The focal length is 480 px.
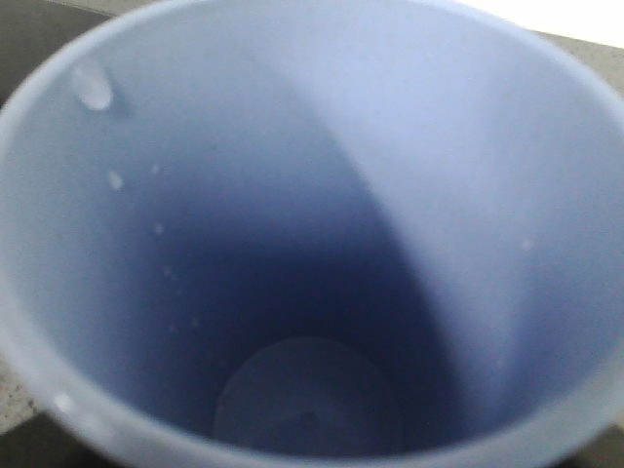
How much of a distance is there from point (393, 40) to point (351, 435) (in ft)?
0.344

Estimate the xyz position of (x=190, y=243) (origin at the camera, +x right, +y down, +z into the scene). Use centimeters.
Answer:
(-2.5, 0.4, 10.3)

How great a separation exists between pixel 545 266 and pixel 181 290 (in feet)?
0.231

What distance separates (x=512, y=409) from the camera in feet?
0.229

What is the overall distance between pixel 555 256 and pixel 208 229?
0.068 meters

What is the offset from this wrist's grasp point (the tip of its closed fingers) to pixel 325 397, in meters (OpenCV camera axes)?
(0.002, 0.019, 0.025)

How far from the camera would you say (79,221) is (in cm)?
6.9

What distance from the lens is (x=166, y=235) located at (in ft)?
0.311

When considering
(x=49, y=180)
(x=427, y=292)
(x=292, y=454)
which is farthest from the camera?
(x=292, y=454)

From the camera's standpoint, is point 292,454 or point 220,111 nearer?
point 220,111

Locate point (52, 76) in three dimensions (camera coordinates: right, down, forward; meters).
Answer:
(-0.034, -0.019, 0.064)

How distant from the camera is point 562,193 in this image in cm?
7.5

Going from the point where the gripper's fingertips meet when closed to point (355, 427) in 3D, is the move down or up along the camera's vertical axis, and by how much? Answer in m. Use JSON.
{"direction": "down", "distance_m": 0.026}

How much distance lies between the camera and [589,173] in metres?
0.071

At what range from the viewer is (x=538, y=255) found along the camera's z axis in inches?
3.11

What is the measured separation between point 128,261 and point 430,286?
0.065m

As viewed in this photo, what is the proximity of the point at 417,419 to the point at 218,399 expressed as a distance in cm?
3.1

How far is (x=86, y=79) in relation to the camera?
0.068 metres

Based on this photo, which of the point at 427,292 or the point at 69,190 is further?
the point at 427,292

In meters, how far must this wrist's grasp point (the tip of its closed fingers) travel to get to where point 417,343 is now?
0.024

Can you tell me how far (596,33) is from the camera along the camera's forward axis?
0.308m

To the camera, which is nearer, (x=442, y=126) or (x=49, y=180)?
(x=49, y=180)

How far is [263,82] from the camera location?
3.57 inches

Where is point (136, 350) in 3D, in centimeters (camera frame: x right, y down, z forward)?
(-2.9, 2.2, 8.2)

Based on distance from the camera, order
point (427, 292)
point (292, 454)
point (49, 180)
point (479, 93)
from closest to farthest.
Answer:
1. point (49, 180)
2. point (479, 93)
3. point (427, 292)
4. point (292, 454)

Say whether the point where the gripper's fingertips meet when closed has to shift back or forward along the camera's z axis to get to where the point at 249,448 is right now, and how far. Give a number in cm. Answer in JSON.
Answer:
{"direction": "back", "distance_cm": 2.9}

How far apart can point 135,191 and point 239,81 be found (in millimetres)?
27
